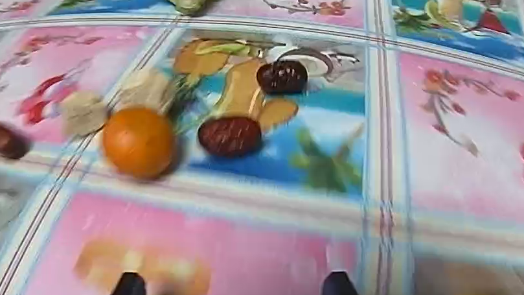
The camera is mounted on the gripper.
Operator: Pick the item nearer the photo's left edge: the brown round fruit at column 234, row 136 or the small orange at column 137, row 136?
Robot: the small orange
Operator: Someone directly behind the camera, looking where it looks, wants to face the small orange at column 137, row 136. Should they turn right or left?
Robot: left
